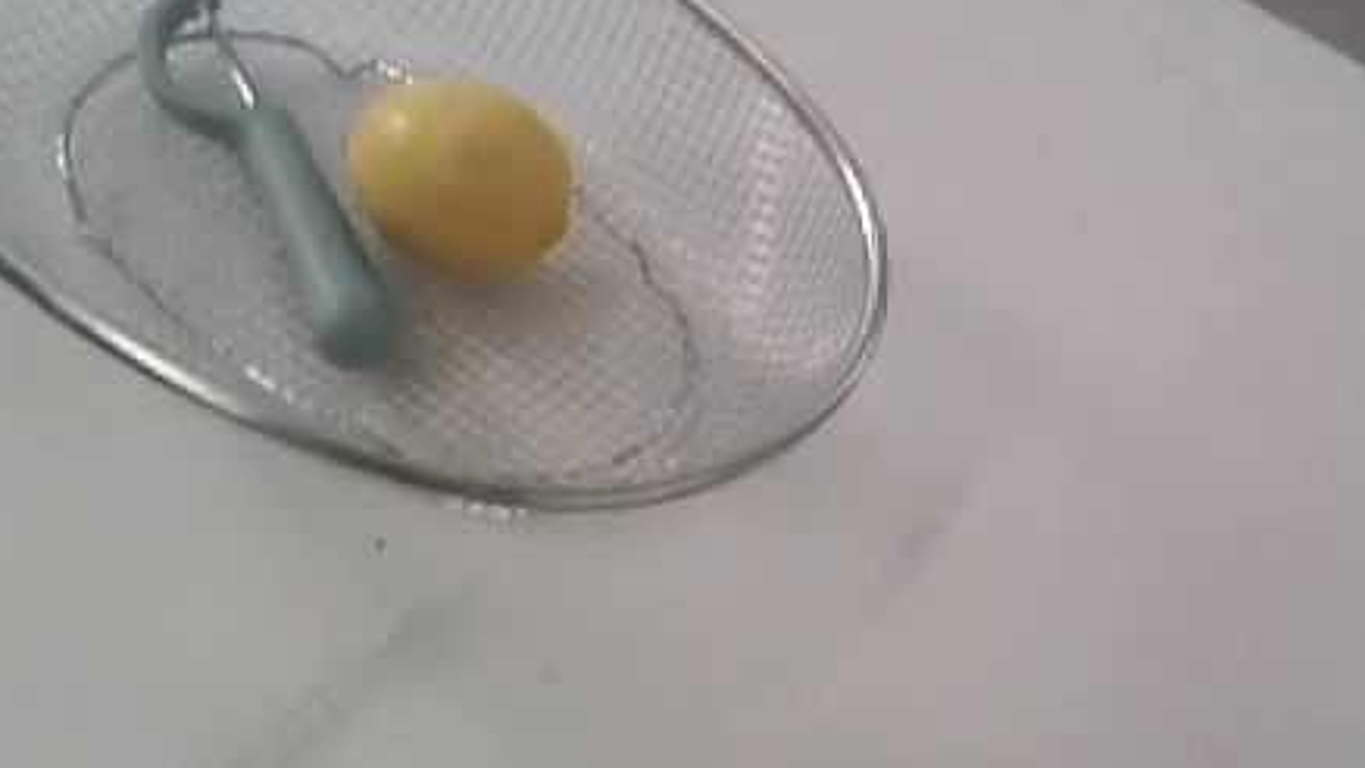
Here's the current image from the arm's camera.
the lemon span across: 6.5 cm
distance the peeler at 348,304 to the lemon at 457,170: 4.9 cm
